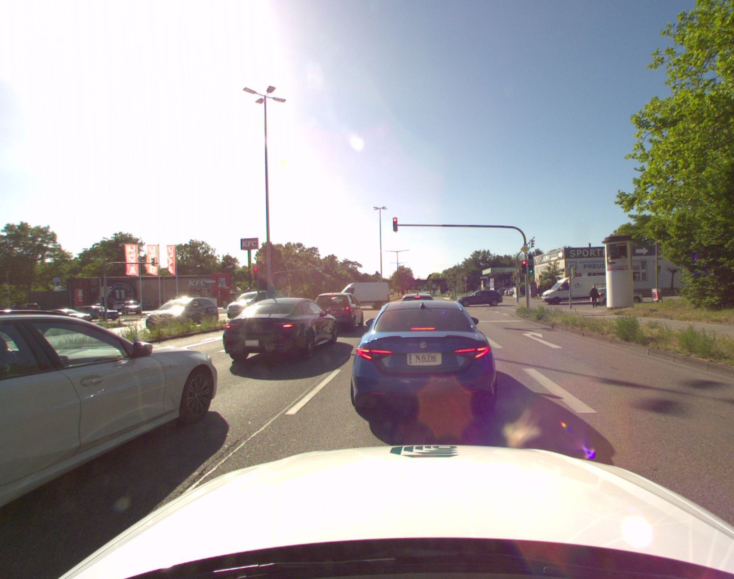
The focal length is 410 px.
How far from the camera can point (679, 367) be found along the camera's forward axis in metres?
7.22

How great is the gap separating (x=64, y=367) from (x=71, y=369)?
8 centimetres

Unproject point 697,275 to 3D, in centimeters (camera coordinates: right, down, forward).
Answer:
(1268, -52, 1407)

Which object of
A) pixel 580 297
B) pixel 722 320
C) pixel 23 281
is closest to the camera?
pixel 722 320

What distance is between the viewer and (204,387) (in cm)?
542

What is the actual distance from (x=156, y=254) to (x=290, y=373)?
55119mm

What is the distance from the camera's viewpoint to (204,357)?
17.7ft

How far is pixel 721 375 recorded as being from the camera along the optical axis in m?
6.51

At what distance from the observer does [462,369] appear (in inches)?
181

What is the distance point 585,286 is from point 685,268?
22572mm

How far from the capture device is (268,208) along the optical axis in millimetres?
27095

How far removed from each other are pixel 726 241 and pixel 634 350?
22.2ft

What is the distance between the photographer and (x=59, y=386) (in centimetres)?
340

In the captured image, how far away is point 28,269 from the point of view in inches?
3302

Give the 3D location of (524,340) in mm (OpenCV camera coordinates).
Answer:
(5021, 1570, 12332)

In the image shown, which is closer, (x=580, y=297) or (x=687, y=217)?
(x=687, y=217)

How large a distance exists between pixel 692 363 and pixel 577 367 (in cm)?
238

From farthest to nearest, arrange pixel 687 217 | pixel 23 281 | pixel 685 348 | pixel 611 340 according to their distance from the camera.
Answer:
pixel 23 281
pixel 687 217
pixel 611 340
pixel 685 348

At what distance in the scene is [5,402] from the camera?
3.02 m

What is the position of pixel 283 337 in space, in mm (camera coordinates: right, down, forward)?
(-1704, 1021, 9059)

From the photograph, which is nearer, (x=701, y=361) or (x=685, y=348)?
(x=701, y=361)

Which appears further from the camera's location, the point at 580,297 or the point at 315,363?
the point at 580,297

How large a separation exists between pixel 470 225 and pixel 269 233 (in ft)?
41.8
